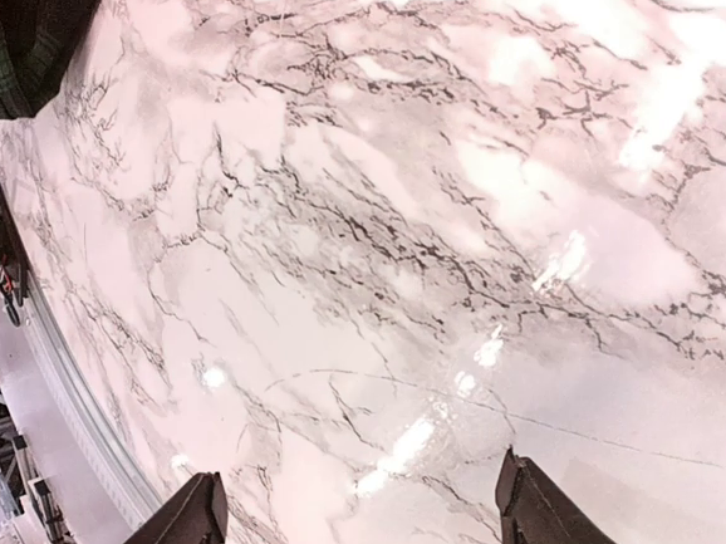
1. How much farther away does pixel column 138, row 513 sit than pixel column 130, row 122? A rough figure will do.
9 centimetres
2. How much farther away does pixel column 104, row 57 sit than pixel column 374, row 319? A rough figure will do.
8 centimetres
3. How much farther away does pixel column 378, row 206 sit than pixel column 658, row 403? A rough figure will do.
4 centimetres
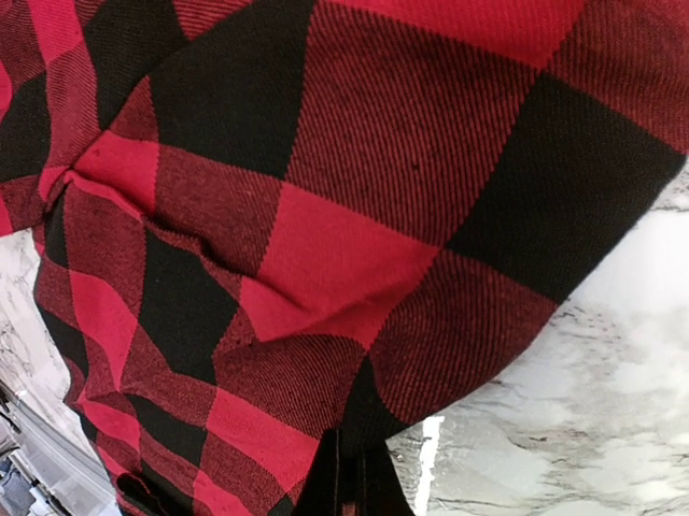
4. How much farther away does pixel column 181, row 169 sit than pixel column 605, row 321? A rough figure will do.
2 centimetres
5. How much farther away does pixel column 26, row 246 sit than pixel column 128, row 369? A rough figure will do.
2 centimetres
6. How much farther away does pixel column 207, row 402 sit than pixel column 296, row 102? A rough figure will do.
5 centimetres
